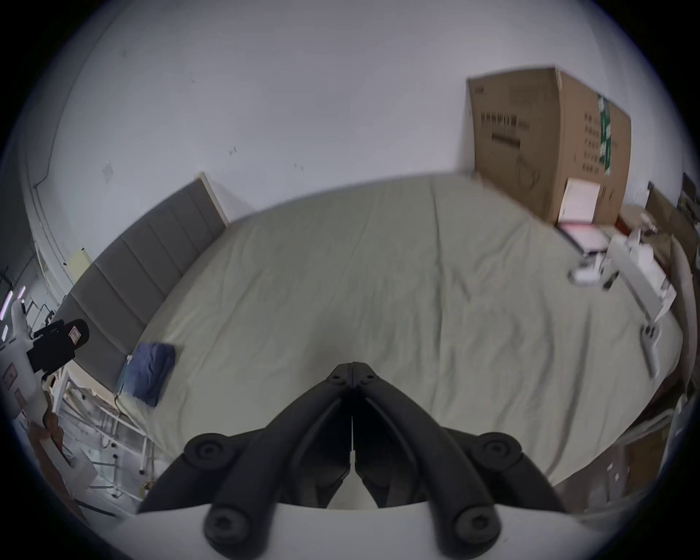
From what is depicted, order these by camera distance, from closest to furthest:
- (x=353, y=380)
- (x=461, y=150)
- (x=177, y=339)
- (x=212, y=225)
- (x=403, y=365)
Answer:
(x=353, y=380) < (x=403, y=365) < (x=177, y=339) < (x=461, y=150) < (x=212, y=225)

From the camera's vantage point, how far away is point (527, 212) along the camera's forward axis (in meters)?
0.502

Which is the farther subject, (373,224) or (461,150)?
(461,150)

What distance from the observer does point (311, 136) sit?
842 mm

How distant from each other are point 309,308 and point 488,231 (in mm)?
502

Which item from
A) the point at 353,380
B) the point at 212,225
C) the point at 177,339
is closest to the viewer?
the point at 353,380

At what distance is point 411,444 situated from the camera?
0.155 feet

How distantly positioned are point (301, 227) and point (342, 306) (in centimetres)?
44.3

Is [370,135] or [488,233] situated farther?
[370,135]

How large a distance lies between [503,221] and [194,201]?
1.386 meters

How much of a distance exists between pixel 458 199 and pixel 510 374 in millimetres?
611

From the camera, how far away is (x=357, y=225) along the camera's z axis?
0.641 meters

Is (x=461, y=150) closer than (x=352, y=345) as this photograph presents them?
No

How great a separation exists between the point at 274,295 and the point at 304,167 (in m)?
0.776

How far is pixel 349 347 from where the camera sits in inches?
13.36

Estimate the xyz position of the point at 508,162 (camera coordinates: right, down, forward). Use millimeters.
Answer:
(617, -460, 560)

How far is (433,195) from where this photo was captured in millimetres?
694

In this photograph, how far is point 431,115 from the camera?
28.61 inches

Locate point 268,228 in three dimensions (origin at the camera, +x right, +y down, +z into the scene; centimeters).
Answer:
(-34.6, -22.1, 82.6)

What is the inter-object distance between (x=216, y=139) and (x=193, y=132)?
0.187 meters

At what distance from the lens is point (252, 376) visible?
33.1 centimetres

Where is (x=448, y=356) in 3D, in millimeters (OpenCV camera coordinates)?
(152, 116, 283)

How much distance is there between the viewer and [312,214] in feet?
2.643
